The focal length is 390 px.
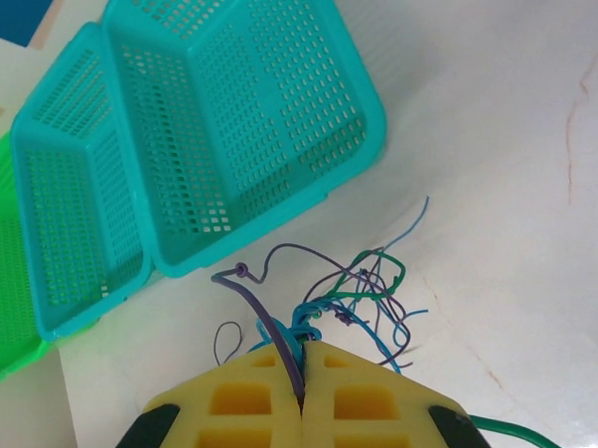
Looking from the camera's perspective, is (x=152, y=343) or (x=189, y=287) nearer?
(x=189, y=287)

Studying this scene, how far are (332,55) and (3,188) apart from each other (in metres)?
0.69

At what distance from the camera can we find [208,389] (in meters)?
0.07

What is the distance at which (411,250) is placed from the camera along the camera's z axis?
345 millimetres

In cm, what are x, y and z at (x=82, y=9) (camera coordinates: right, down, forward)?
(-28.9, -28.7, 51.7)

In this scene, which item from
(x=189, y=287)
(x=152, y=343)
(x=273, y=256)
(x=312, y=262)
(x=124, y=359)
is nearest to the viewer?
(x=312, y=262)

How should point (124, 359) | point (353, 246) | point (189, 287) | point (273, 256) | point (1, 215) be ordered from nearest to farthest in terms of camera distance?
1. point (353, 246)
2. point (273, 256)
3. point (189, 287)
4. point (124, 359)
5. point (1, 215)

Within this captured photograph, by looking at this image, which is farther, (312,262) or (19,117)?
(19,117)

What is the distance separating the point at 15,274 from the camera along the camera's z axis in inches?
28.59

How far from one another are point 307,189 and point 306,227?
12.6cm

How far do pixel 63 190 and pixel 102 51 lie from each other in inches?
9.86

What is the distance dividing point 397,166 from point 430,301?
123 millimetres

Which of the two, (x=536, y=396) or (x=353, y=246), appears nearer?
(x=536, y=396)

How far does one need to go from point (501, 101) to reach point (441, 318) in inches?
7.20

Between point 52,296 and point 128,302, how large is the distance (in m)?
0.10

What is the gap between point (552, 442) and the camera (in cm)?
27.9

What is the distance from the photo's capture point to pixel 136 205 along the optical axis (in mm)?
403

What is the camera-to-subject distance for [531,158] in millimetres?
296

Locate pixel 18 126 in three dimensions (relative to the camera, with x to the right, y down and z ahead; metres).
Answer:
(-0.427, -0.148, 0.587)

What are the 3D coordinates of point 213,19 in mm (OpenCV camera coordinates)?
(-109, -260, 493)

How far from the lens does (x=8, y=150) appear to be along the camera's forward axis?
657 millimetres

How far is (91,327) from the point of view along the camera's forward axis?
0.63 metres

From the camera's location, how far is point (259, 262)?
44.2 centimetres
